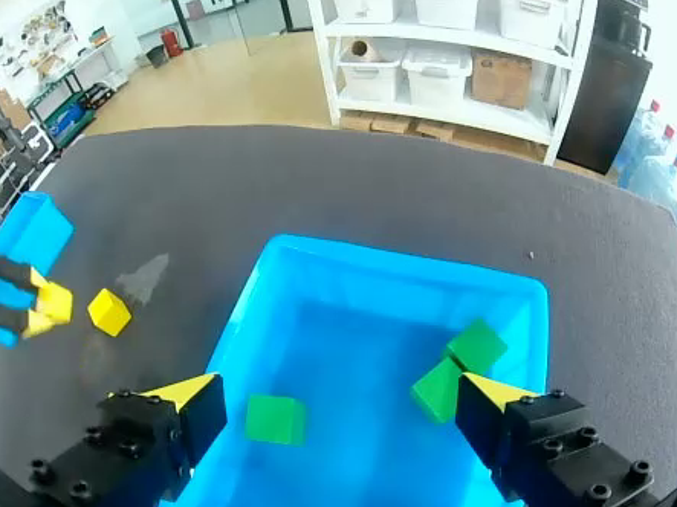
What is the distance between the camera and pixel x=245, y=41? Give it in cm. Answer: I'd estimate 287.0 centimetres.
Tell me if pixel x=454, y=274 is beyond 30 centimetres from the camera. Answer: No
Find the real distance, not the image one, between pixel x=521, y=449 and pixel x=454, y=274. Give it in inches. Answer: Just about 4.5 inches.
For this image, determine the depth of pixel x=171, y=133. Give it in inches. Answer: Depth: 18.3 inches.
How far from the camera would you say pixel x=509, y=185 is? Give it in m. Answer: The camera is 0.285 metres from pixel x=509, y=185.
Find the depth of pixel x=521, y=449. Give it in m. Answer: It's 0.061 metres away.
